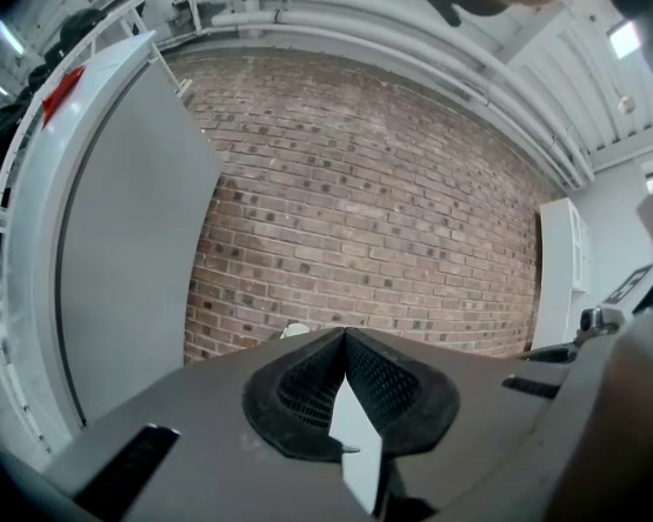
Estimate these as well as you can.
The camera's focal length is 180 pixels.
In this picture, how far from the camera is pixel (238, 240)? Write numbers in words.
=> Sixty-eight centimetres
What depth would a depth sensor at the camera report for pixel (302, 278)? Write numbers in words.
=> Seventy centimetres
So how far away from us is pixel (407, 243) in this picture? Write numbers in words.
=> Seventy-four centimetres
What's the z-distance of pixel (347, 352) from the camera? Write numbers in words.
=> Eleven centimetres
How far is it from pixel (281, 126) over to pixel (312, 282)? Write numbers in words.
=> Seventy-four centimetres
